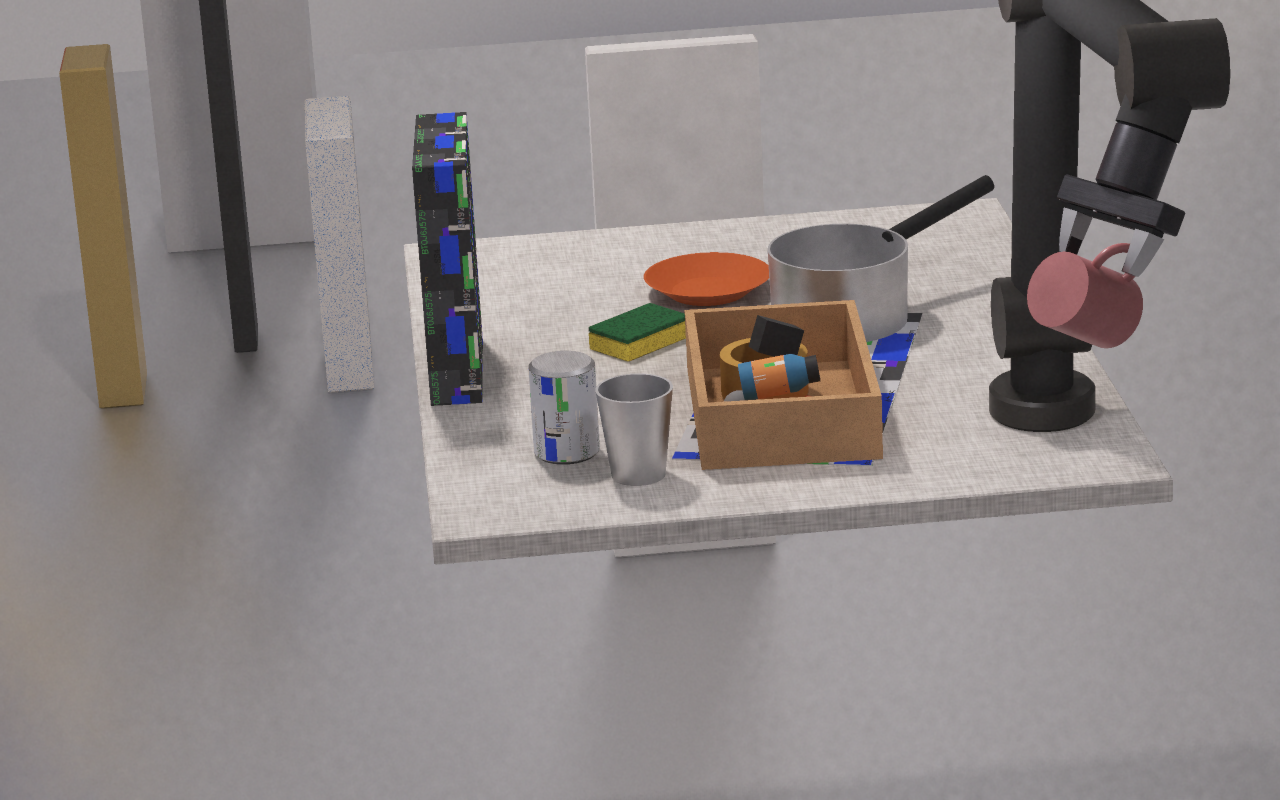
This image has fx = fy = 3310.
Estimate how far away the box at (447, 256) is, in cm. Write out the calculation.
Real size ≈ 34.4 cm
Endpoints: (437, 114), (458, 403)
Size in the image = √((458 − 437)² + (403 − 114)²) = 290 px
Depth = focal length × real size ÷ size in the image = 3310 × 34.4 ÷ 290 = 392.6 cm
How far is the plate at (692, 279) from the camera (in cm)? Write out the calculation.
Real size ≈ 15.7 cm
Endpoints: (643, 279), (768, 279)
Size in the image = 768 − 643 = 125 px
Depth = focal length × real size ÷ size in the image = 3310 × 15.7 ÷ 125 = 415.7 cm
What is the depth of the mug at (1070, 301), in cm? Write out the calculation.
Real size ≈ 11.6 cm
Endpoints: (1029, 308), (1140, 291)
Size in the image = √((1140 − 1029)² + (308 − 291)²) = 112 px
Depth = focal length × real size ÷ size in the image = 3310 × 11.6 ÷ 112 = 342.8 cm
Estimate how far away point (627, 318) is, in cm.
399.8
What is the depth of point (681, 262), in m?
4.202
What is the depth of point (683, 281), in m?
4.181
